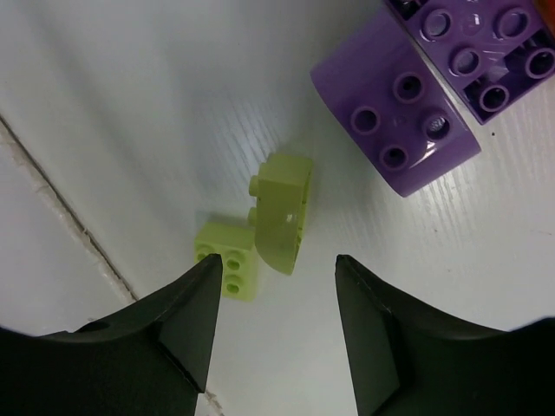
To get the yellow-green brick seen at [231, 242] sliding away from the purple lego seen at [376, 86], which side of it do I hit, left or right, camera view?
right

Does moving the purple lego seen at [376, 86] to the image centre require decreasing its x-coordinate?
yes

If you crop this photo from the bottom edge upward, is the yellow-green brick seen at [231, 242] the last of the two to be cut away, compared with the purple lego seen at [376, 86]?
no

